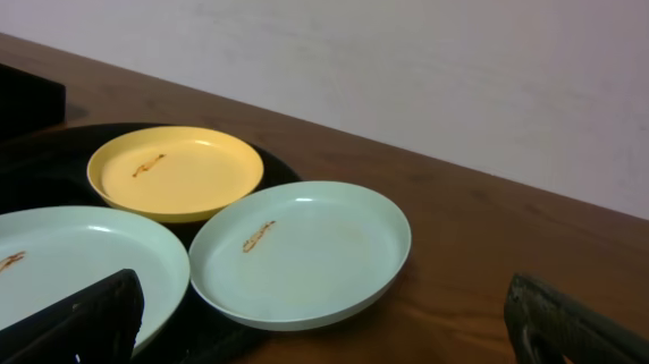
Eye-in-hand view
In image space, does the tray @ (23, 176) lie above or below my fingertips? Above
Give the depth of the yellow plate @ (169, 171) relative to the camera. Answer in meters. 0.426
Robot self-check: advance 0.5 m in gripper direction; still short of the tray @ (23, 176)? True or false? False
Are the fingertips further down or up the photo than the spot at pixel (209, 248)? Down
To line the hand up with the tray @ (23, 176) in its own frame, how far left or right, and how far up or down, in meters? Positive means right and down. [-0.309, 0.092]
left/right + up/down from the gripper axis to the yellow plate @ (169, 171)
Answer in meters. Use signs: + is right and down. [-0.175, 0.108]
